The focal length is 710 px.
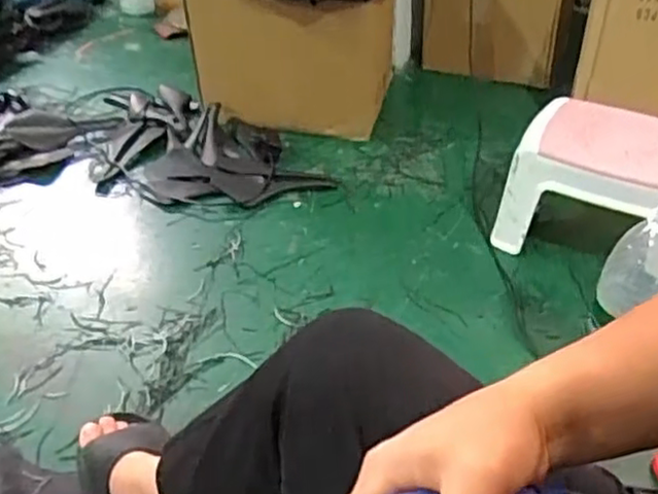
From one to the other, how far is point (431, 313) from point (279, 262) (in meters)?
0.269

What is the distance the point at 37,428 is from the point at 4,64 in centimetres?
102.9

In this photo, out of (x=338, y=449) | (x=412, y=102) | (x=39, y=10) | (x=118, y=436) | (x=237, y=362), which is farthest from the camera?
(x=39, y=10)

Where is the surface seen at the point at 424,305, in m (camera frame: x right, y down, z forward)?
(0.151, 0.091, 1.113)

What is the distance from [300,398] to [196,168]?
0.918 m

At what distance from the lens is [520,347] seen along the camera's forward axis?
1062 millimetres

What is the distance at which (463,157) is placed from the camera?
1.390 m

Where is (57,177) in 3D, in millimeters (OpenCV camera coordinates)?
(-513, -132, 1378)

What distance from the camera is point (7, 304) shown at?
1.133m

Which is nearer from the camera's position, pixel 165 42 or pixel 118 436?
pixel 118 436

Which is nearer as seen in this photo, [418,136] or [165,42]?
[418,136]

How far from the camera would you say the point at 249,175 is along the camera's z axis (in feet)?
4.391

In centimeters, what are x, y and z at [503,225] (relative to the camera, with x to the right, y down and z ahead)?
(29.3, -3.5, 117.8)

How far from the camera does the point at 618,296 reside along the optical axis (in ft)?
2.895

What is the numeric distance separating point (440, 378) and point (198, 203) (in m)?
0.867

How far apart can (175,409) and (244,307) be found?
201 mm

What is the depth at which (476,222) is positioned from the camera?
1281mm

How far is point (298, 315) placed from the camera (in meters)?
1.102

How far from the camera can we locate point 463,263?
118.2 centimetres

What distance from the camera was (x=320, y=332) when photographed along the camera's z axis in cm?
52.4

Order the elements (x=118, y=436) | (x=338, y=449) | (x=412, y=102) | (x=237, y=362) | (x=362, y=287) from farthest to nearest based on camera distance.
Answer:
(x=412, y=102), (x=362, y=287), (x=237, y=362), (x=118, y=436), (x=338, y=449)

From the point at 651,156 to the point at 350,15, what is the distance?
0.600 metres

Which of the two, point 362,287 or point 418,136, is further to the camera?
point 418,136
